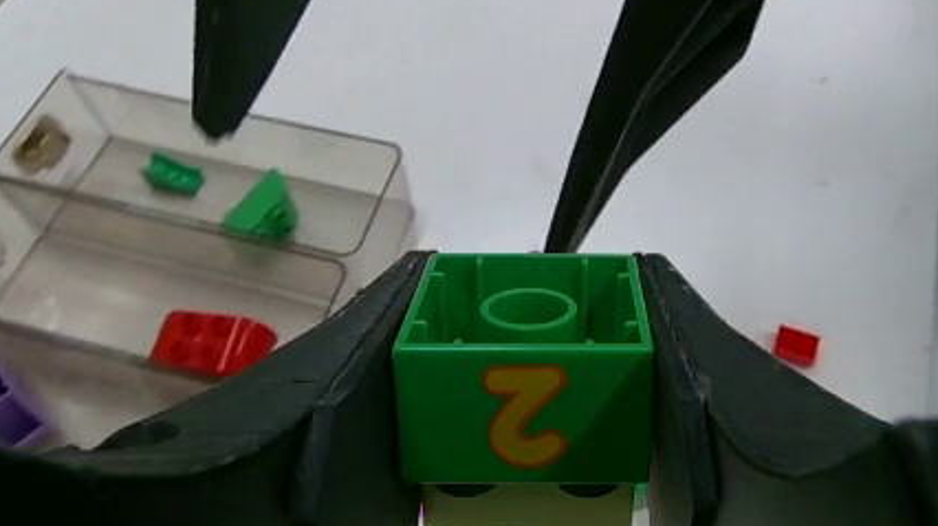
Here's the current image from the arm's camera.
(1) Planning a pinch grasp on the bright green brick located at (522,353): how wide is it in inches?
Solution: 1.2
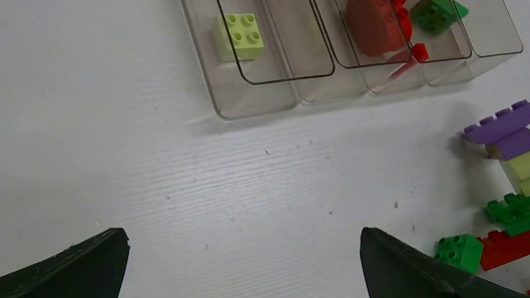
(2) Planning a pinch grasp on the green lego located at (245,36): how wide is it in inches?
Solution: 1.5
